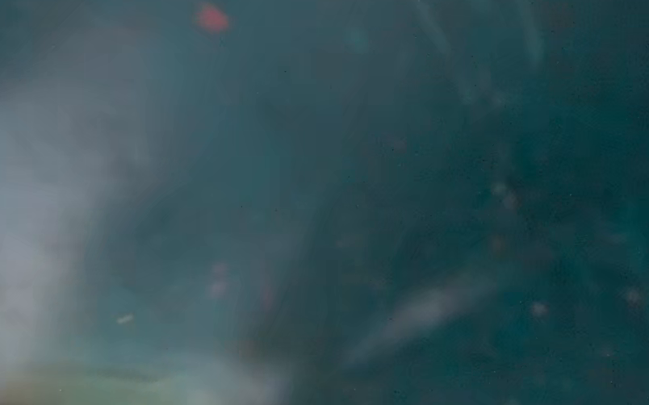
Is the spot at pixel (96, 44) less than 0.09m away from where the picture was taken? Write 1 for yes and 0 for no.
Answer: 1
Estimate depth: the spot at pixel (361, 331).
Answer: It's 0.074m away.
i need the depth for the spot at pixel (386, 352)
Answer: Its depth is about 0.074m.
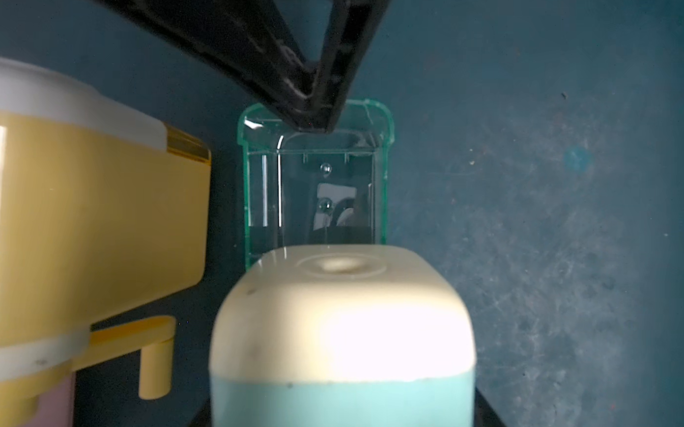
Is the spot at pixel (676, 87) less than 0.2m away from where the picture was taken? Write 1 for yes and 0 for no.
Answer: 1
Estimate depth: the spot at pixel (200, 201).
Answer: It's 0.139m away.
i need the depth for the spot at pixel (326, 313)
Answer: Its depth is about 0.067m.
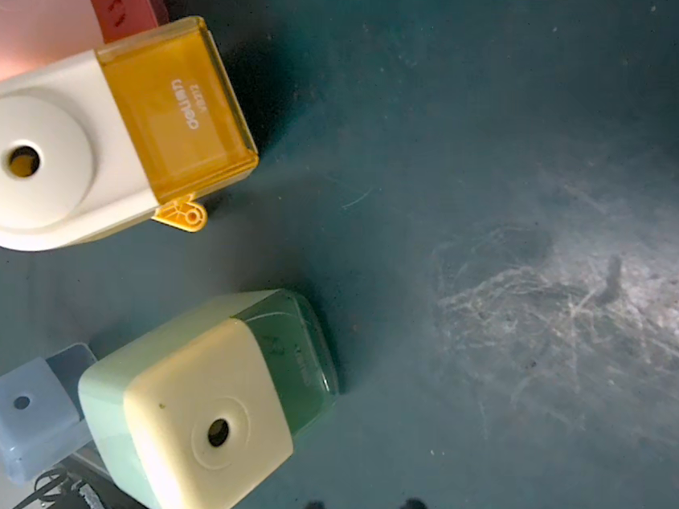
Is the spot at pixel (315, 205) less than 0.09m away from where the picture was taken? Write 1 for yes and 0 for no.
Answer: 0
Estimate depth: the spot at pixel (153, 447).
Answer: It's 0.176m away.
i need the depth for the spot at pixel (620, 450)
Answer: Its depth is about 0.157m.
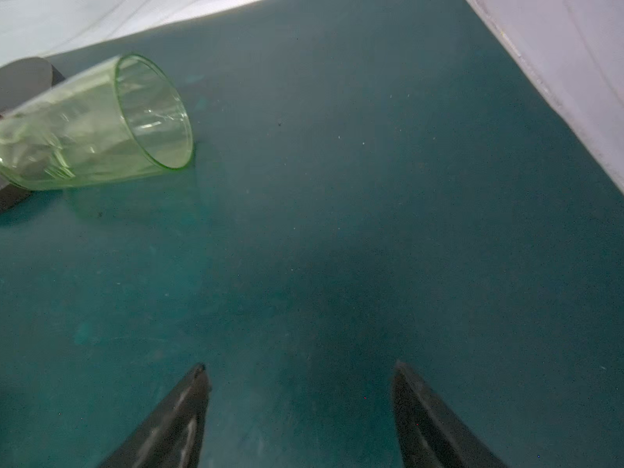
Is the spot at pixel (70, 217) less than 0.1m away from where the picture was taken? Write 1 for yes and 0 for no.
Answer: 0
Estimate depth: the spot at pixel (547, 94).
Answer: It's 0.234m away.
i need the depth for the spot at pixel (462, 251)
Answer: Its depth is about 0.183m.
